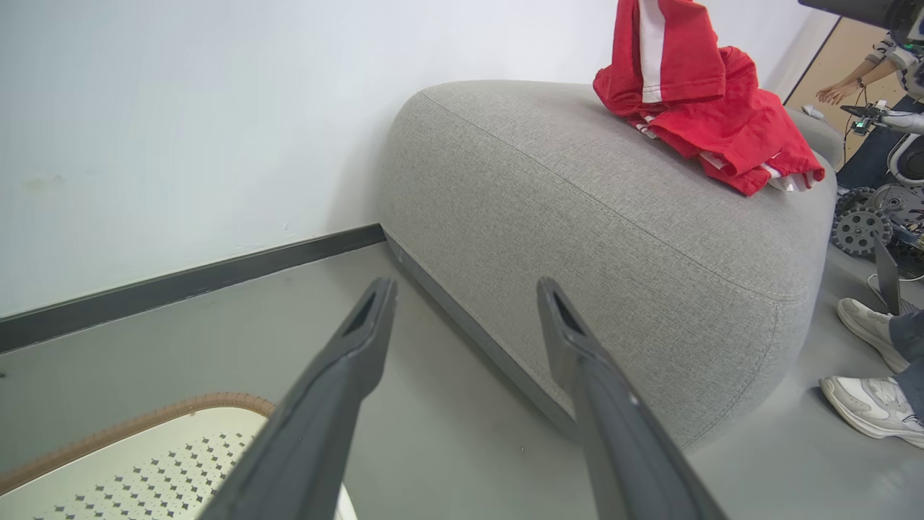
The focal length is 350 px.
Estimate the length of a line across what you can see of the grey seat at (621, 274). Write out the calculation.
True span ≈ 52.2 cm
Edge pixels: (379, 190), (804, 338)
Apparent span = √((804 - 379)² + (338 - 190)²) = 450 px
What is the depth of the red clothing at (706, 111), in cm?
34.7
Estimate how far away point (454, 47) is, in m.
0.557
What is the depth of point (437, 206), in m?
0.460
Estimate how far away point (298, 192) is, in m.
0.543
